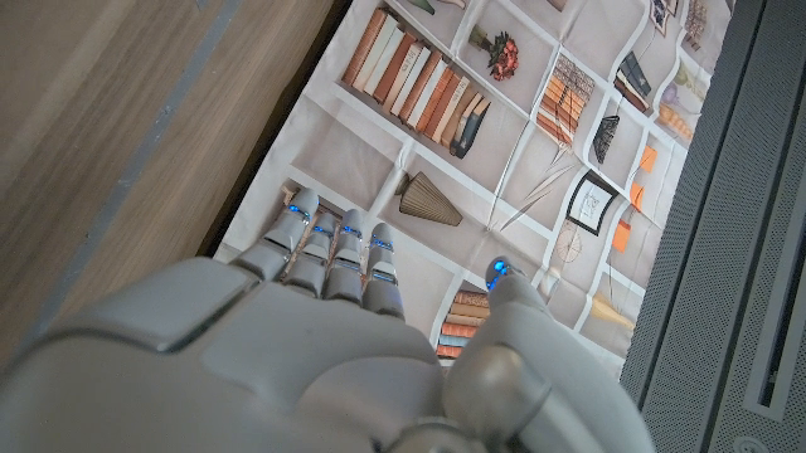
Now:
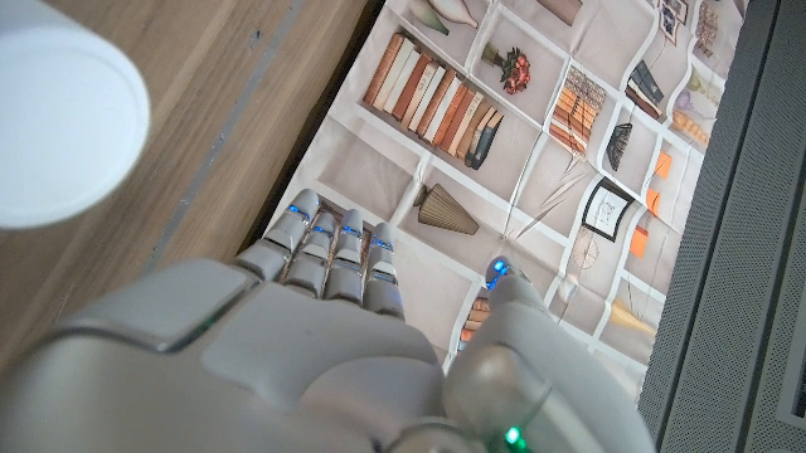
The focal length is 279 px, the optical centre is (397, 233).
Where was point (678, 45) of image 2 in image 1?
[667, 37]
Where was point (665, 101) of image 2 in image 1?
[652, 94]
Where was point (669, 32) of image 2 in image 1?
[659, 23]
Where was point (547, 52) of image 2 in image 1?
[536, 38]
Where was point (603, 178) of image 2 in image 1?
[589, 170]
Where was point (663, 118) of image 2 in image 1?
[649, 112]
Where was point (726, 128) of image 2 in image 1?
[708, 126]
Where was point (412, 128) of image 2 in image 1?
[394, 112]
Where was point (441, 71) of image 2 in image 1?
[426, 52]
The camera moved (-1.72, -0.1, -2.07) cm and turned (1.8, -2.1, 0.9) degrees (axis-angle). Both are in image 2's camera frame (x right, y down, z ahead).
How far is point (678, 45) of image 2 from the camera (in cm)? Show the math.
In image 1: (667, 37)
Lens distortion: small, but non-square pixels can throw off triangulation
Depth by eye ≈ 67.6 cm
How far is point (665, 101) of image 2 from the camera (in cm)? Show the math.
In image 1: (652, 94)
Lens distortion: small, but non-square pixels can throw off triangulation
Depth by eye ≈ 66.7 cm
